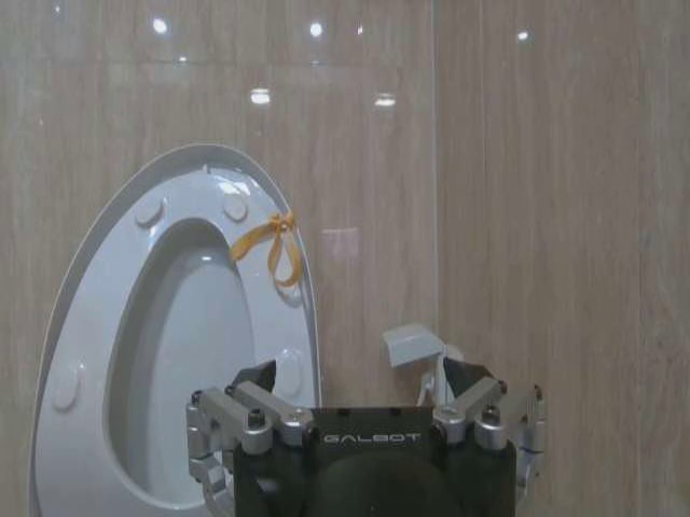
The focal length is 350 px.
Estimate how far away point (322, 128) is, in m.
0.830
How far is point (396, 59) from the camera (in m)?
0.840
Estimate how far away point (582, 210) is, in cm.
36.6
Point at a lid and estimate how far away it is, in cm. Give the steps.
Position in the image: (183, 354)
Endpoints: (47, 331), (316, 331)
Apparent span = 316 - 47 = 269 px
Actual span ~ 38.0 cm
Depth = focal length * actual span / apparent span = 350 * 38.0 / 269 = 49.4 cm
